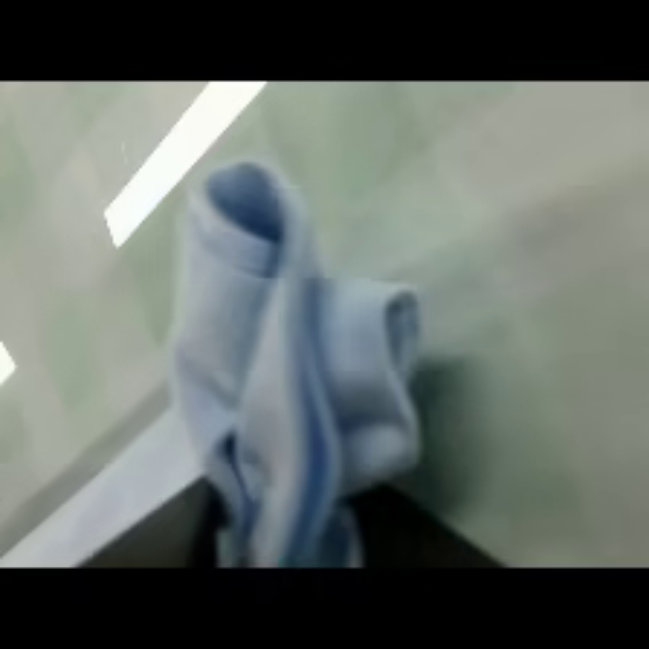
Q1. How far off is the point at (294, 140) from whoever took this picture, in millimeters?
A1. 169 mm

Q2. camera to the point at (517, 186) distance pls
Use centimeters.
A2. 13 cm

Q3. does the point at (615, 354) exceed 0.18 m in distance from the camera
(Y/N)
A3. N

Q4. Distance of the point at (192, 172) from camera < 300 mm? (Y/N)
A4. Y

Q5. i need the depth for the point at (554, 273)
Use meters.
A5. 0.13 m

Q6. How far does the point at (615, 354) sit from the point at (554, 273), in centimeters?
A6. 2 cm

